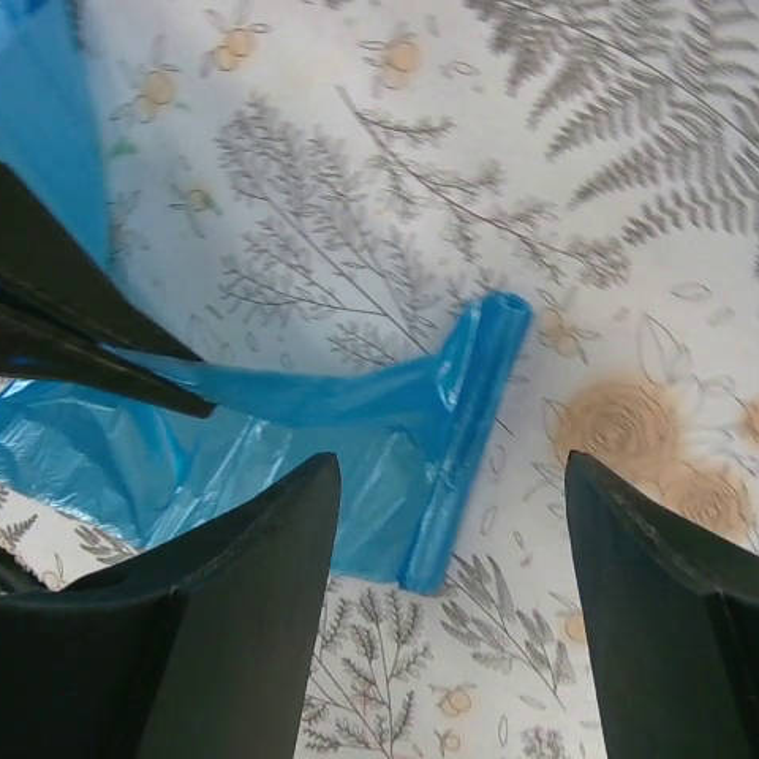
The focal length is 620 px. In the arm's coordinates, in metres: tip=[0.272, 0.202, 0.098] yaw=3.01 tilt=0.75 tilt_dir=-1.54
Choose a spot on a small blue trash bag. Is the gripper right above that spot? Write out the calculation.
Small blue trash bag: pixel (396, 434)
Going straight down, the gripper lands at: (489, 410)
Gap right in the picture ≈ -0.034 m
Gap up in the picture ≈ -0.010 m
Picture right, in the arm's axes = (cos(yaw), sin(yaw)) = (cos(3.01), sin(3.01)) = (-0.991, 0.131)
Picture up, in the arm's axes = (-sin(yaw), cos(yaw)) = (-0.131, -0.991)
Move = gap right × picture right + gap up × picture up = -0.034 × (-0.991, 0.131) + (-0.010) × (-0.131, -0.991) = (0.035, 0.005) m
New position = tip + move = (0.272, 0.202) + (0.035, 0.005) = (0.307, 0.207) m
Length of the move = √(0.035² + 0.005²) = 0.035 m
Lined up (within 0.02 m)? 0.035 ≥ 0.02, so no
